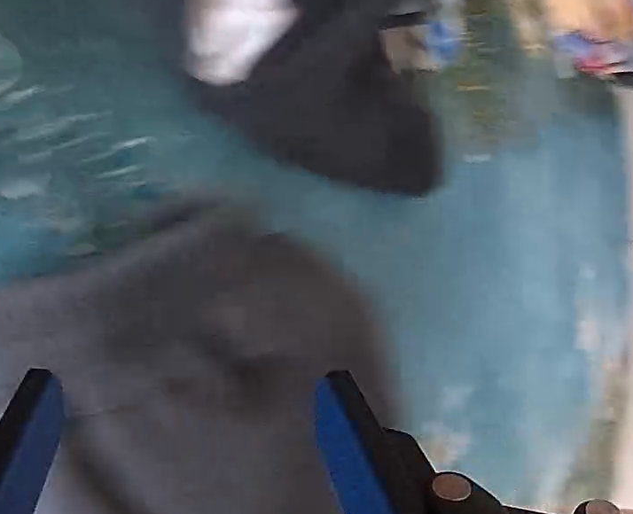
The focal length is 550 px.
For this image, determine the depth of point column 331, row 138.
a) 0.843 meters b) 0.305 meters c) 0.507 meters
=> b
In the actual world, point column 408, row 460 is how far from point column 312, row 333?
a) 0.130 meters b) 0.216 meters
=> b
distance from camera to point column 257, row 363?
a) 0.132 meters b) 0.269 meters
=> b
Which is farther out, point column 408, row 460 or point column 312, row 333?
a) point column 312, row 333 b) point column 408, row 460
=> a
